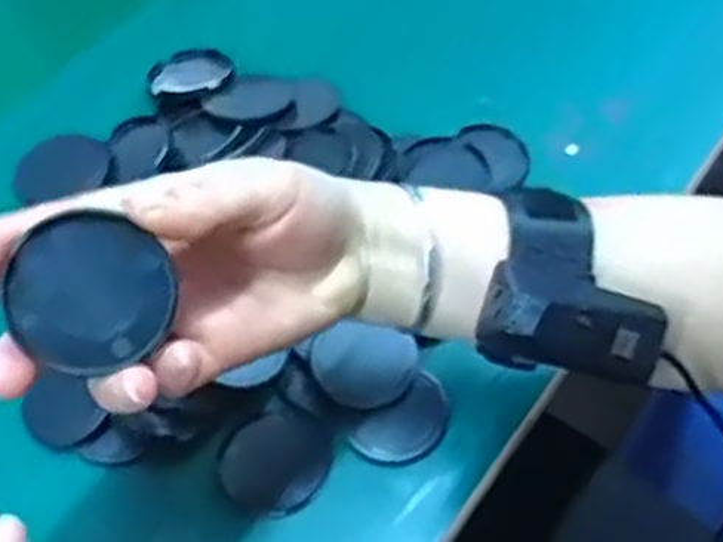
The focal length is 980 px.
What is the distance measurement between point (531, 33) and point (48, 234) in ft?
3.822

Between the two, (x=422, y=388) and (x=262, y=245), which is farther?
(x=422, y=388)

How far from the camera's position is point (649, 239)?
0.394 m

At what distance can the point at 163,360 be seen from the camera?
0.309 metres

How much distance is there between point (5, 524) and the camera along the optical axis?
0.967 feet

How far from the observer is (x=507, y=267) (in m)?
0.356

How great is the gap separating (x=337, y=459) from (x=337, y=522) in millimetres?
29

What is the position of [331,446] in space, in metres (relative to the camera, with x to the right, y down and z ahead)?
(-0.014, 0.081, 0.454)

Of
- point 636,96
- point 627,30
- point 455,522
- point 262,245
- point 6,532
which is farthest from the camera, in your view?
point 636,96

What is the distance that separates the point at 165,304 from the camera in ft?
1.016

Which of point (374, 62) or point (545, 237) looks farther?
point (374, 62)

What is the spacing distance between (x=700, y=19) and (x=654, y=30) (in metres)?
0.078

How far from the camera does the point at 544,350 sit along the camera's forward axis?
13.92 inches

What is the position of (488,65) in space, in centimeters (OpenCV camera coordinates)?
(18.8, -30.4, 144.2)

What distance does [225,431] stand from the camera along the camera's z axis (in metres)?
0.457

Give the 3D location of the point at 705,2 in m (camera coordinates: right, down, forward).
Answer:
(0.501, -0.391, 1.400)

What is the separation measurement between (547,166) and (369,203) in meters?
1.304

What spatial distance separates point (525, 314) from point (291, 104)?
262mm

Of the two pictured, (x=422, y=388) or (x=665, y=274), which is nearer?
(x=665, y=274)

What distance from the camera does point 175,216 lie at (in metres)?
0.306

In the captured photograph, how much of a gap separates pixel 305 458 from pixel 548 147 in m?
1.255

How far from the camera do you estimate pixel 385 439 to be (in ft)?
1.487

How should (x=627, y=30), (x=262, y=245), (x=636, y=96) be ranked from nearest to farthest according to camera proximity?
1. (x=262, y=245)
2. (x=627, y=30)
3. (x=636, y=96)
